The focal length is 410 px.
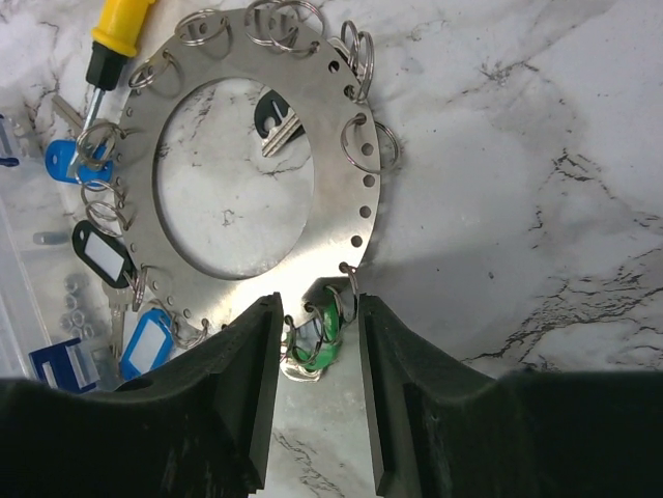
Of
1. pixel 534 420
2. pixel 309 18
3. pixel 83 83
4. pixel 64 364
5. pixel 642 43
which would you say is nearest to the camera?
pixel 534 420

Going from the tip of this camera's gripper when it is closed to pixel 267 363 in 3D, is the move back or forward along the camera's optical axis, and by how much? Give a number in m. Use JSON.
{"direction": "back", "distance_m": 0.028}

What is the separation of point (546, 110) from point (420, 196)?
50 mm

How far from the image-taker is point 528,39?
0.13 m

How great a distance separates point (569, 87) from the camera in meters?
0.13

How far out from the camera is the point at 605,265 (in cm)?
13.2

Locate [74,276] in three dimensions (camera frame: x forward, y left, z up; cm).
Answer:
(22.0, 14.3, -1.3)

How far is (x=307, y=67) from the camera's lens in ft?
0.52

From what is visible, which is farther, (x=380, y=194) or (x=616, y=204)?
(x=380, y=194)

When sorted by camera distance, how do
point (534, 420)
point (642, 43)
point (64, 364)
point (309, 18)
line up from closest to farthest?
point (534, 420) → point (642, 43) → point (309, 18) → point (64, 364)

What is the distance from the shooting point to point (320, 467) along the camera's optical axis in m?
0.18

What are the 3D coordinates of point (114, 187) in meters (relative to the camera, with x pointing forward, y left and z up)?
(0.203, 0.111, 0.033)

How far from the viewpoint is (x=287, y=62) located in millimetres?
160

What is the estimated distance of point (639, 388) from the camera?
3.2 centimetres

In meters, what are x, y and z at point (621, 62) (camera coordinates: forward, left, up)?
(0.124, -0.089, 0.058)

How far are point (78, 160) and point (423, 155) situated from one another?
170mm

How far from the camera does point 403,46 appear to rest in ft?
0.48

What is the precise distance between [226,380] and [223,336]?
0.078ft

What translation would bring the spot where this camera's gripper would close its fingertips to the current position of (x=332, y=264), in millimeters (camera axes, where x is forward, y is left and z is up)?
(12, -5, 15)

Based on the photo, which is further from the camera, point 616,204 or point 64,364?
point 64,364

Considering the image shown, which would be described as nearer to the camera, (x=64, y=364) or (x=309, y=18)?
(x=309, y=18)

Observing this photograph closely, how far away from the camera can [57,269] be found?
21.1cm

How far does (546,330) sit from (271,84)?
0.14 meters

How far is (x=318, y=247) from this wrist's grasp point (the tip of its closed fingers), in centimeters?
2.5

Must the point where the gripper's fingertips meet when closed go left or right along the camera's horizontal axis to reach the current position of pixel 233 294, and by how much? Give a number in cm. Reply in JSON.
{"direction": "left", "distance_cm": 4.0}

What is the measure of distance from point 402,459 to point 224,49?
0.565 feet

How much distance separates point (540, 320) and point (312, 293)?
0.279ft
